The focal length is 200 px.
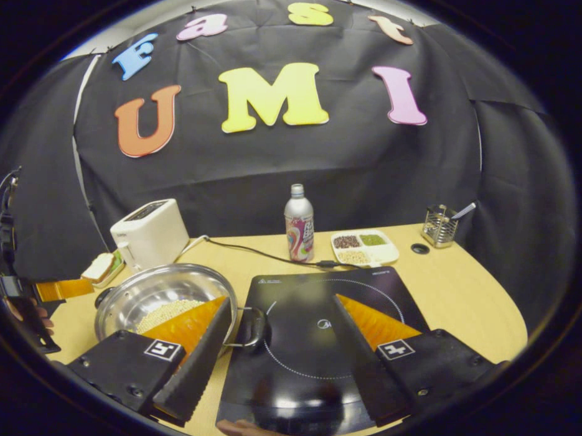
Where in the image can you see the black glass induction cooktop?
(307, 343)

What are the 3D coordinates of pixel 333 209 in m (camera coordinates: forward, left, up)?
(0.699, -0.154, 0.033)

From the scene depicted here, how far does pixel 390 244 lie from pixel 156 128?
88.0 centimetres

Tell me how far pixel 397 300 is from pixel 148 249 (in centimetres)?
52.5

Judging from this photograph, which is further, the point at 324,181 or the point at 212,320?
the point at 324,181

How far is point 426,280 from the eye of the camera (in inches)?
13.46

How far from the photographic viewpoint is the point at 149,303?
0.282m

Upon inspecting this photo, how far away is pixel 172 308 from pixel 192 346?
0.990 feet

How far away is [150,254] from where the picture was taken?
37.8 centimetres

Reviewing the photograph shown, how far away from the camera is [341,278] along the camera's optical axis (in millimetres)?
341

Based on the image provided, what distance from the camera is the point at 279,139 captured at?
0.612 m

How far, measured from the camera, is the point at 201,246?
22.16 inches

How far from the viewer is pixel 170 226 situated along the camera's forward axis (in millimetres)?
476

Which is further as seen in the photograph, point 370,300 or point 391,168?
point 391,168

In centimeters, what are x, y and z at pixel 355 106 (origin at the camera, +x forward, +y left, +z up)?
(55.9, -22.9, 43.7)

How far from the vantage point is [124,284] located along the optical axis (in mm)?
262

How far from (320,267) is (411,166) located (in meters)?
0.546

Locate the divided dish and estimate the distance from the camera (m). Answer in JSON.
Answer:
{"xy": [366, 247], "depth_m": 0.484}

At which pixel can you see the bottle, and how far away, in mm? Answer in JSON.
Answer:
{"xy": [299, 223], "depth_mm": 428}

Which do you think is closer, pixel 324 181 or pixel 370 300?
pixel 370 300
